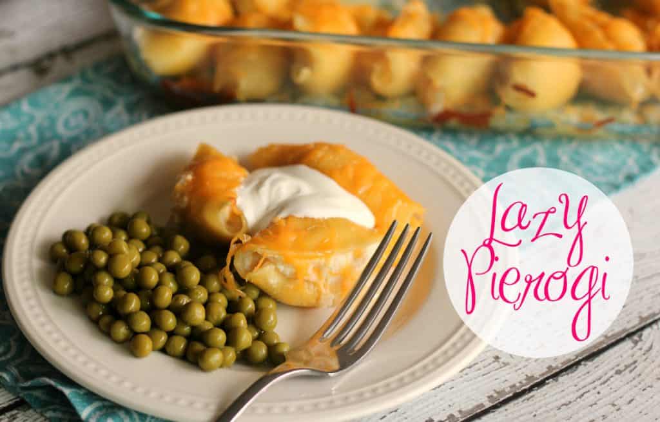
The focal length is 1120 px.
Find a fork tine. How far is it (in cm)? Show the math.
Pixel: (383, 294)
Edges: (351, 348), (418, 227)
Span in pixels = sqrt((418 - 351)^2 + (348 - 227)^2) = 138 px
Actual span: about 5.3 cm
Depth = focal length * actual span / span in pixels = 1120 * 5.3 / 138 = 43.0 cm
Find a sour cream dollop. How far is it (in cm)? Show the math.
Pixel: (297, 197)
Edges: (236, 192), (368, 208)
Span in pixels = sqrt((368 - 236)^2 + (208 - 192)^2) = 133 px
Actual span: about 5.5 cm
Depth = focal length * actual span / span in pixels = 1120 * 5.5 / 133 = 46.3 cm
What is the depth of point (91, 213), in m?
0.49
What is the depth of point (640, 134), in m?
0.58
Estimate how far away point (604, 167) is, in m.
0.56
